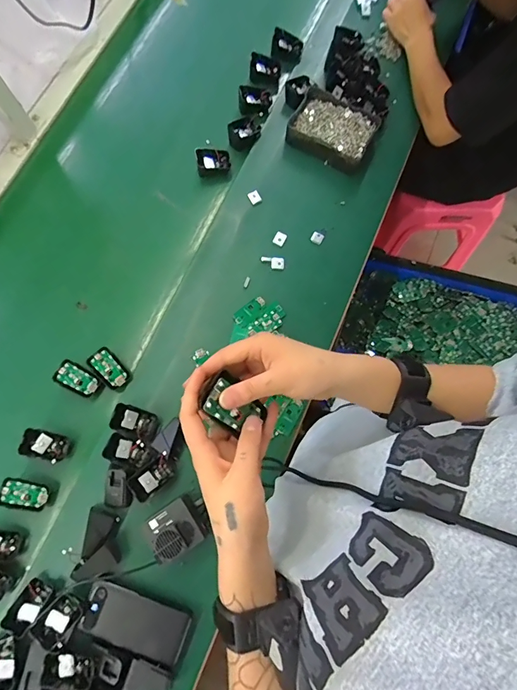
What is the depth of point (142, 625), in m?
0.576
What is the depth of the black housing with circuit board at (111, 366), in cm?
68.7
